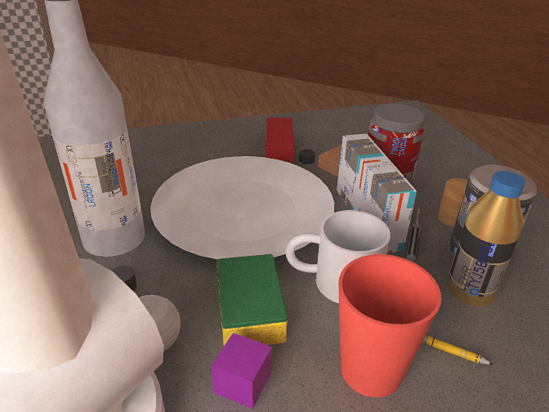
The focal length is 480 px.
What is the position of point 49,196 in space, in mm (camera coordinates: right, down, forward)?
(-126, -5, 272)

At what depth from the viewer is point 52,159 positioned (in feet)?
2.524

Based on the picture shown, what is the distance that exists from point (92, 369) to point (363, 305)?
0.244 m

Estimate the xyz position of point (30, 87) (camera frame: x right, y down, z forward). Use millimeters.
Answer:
(-1031, -504, 2061)

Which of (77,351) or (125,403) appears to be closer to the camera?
(77,351)

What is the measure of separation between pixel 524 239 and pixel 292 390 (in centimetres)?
38.7

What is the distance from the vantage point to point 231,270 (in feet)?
1.676

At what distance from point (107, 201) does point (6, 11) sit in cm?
175.6

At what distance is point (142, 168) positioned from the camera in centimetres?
75.2

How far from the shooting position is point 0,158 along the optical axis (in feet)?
0.770

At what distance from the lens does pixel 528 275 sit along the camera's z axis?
565 mm

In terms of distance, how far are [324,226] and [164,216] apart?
0.224 m

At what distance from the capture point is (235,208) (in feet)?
2.176

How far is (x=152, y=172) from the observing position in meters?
0.745

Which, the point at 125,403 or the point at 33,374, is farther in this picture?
the point at 125,403

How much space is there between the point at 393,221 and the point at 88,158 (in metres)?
0.349

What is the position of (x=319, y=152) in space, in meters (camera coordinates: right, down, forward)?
(0.076, -0.091, 0.808)

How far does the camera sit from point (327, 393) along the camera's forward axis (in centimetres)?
43.3

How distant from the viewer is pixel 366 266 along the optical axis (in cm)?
42.6

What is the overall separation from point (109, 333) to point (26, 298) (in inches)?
2.78
